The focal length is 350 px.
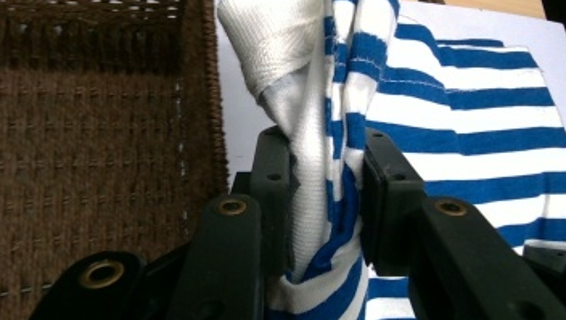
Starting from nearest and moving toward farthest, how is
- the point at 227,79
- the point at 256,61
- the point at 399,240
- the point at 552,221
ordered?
the point at 399,240
the point at 256,61
the point at 552,221
the point at 227,79

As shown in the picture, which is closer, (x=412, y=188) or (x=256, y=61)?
(x=412, y=188)

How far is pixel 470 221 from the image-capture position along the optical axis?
6.9 centimetres

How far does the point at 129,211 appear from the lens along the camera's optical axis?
9.96 inches

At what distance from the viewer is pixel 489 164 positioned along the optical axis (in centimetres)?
13.1

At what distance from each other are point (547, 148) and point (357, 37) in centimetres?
9.3

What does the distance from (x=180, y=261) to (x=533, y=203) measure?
127mm

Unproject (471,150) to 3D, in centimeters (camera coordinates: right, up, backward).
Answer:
(7.4, 0.4, -13.4)

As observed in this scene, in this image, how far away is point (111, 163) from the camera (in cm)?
25.4

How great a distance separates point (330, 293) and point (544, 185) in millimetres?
97

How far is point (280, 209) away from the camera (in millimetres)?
81

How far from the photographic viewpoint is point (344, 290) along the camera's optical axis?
92 millimetres

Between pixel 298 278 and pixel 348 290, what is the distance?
0.015 meters

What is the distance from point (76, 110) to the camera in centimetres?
25.1

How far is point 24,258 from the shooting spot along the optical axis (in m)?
0.226

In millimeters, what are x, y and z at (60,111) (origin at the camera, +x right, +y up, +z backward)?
(-155, 34, -248)

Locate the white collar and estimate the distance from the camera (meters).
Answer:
[266, 23], 0.099 meters

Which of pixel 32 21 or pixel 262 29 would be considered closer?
pixel 262 29
